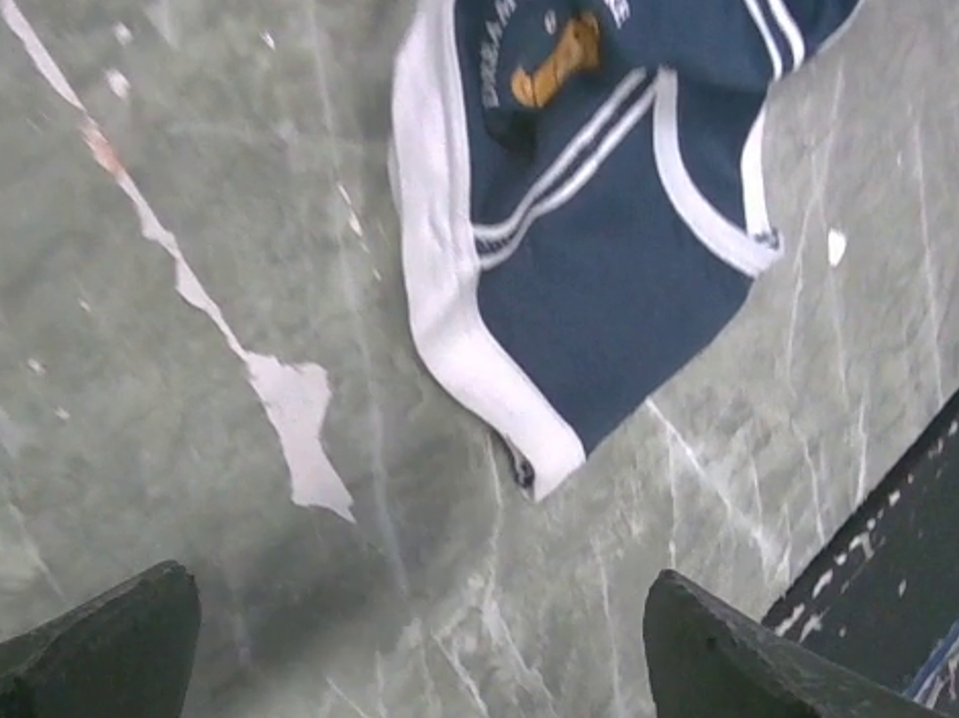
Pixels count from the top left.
end effector advance needed to reach the cloth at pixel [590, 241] ... 8.4 cm.
lateral move to align with the cloth ... Right: 3.6 cm.
